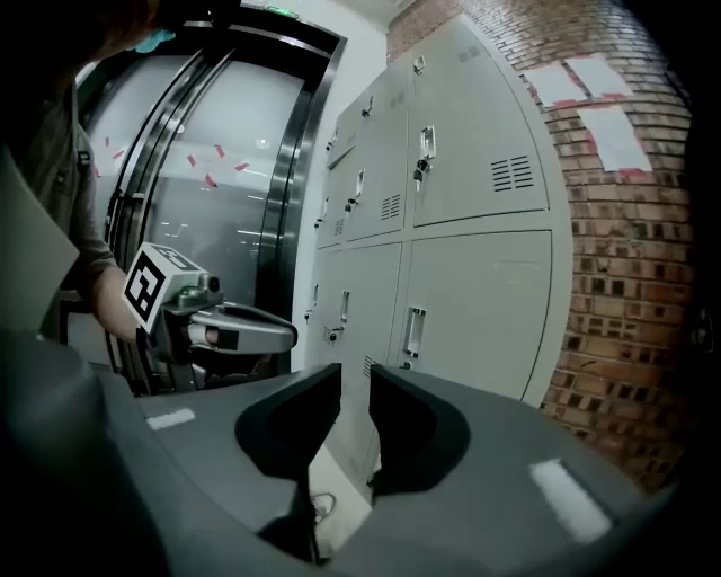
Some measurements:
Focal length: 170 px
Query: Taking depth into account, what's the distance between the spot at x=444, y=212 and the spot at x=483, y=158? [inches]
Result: Just about 5.2 inches.
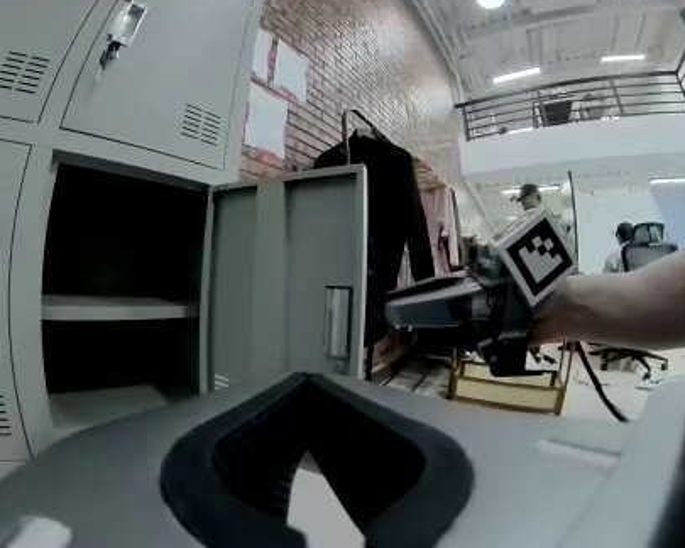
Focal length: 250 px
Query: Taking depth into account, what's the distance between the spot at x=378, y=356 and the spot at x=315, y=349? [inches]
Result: Just about 59.3 inches.
